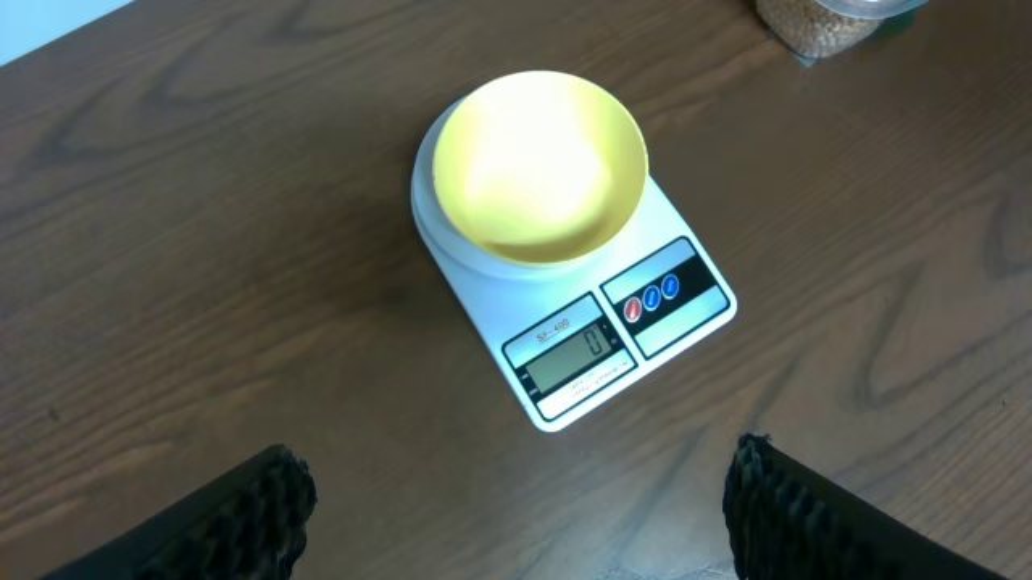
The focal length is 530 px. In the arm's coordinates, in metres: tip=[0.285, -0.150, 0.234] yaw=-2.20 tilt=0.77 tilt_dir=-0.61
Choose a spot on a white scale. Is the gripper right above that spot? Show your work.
White scale: at (582, 323)
Spot straight below the gripper: (524, 467)
Error right in the picture ≈ 0.036 m
Error up in the picture ≈ 0.087 m
Picture right, in the arm's axes = (cos(yaw), sin(yaw)) = (cos(-2.20), sin(-2.20)) = (-0.589, -0.808)
Picture up, in the arm's axes = (-sin(yaw), cos(yaw)) = (0.808, -0.589)
Move = error right × picture right + error up × picture up = 0.036 × (-0.589, -0.808) + 0.087 × (0.808, -0.589) = (0.049, -0.080) m
Goal = tip + move = (0.285, -0.150) + (0.049, -0.080) = (0.334, -0.230) m
Distance to move = √(0.049² + (-0.080)²) = 0.094 m
Lined up (within 0.02 m)? 0.094 ≥ 0.02, so no
